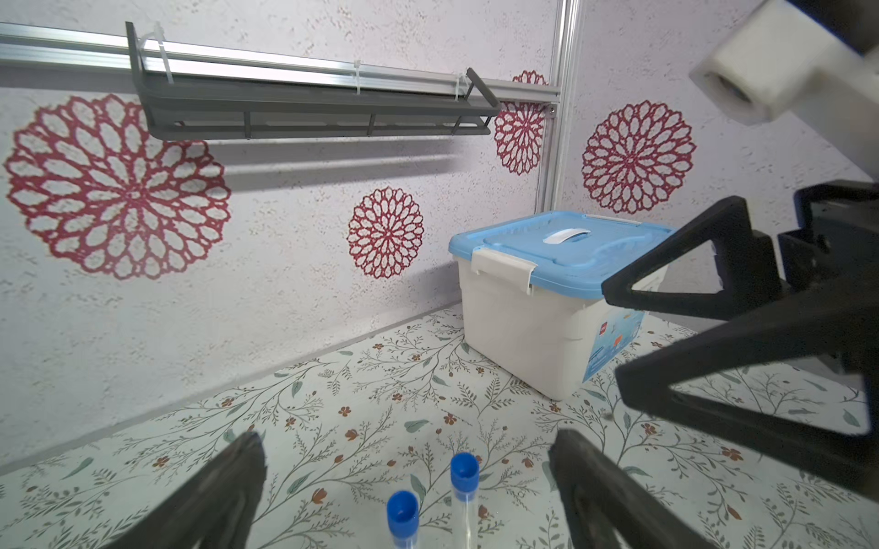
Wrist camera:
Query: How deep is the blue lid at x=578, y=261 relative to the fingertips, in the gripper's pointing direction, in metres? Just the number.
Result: 0.286
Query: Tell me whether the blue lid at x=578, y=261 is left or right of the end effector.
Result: right
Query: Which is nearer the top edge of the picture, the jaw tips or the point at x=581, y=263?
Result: the point at x=581, y=263
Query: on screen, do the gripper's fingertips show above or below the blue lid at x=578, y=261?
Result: below
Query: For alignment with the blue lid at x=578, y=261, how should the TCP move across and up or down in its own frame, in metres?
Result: 0.211 right; 0.074 down
